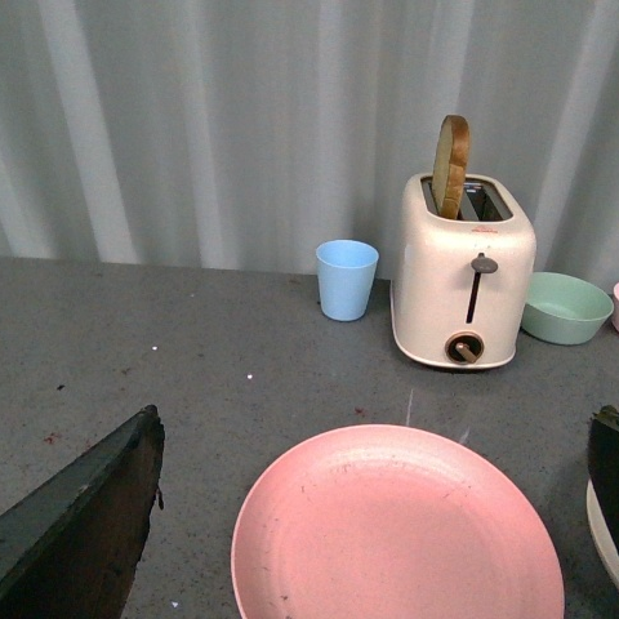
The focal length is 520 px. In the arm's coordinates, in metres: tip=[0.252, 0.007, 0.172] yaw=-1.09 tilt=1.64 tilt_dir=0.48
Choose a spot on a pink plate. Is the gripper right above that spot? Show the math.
Pink plate: at (395, 531)
Where the gripper would land: below the image
Error right in the image ≈ 0.051 m
Error up in the image ≈ 0.202 m
Image right, in the arm's axes = (cos(yaw), sin(yaw)) = (cos(-1.09), sin(-1.09)) = (0.462, -0.887)
Image up, in the arm's axes = (-sin(yaw), cos(yaw)) = (0.887, 0.462)
Move = error right · image right + error up · image up = 0.051 · (0.462, -0.887) + 0.202 · (0.887, 0.462) = (0.203, 0.048) m
Goal = tip + move = (0.252, 0.007) + (0.203, 0.048) = (0.455, 0.055) m
Length of the move = √(0.203² + 0.048²) = 0.209 m
Lined up (within 0.02 m)? 0.209 ≥ 0.02, so no
